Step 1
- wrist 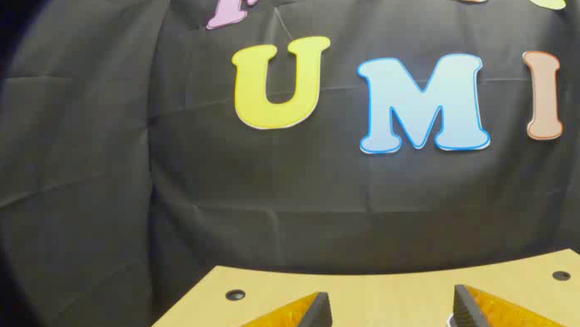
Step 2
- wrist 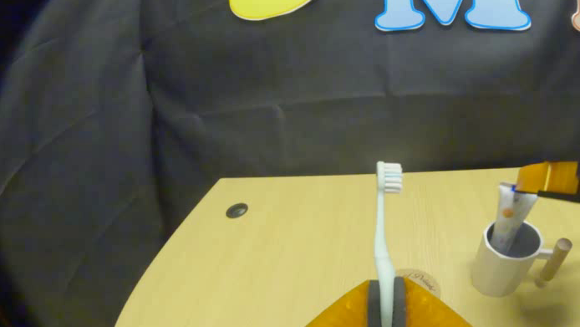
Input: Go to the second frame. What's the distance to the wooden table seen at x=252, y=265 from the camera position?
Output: around 42.4 centimeters
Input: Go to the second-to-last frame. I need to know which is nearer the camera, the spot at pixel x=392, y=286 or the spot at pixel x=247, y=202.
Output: the spot at pixel x=392, y=286
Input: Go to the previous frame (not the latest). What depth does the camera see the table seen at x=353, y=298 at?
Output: around 54.1 centimeters
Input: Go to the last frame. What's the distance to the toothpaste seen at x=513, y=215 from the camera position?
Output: around 18.8 centimeters
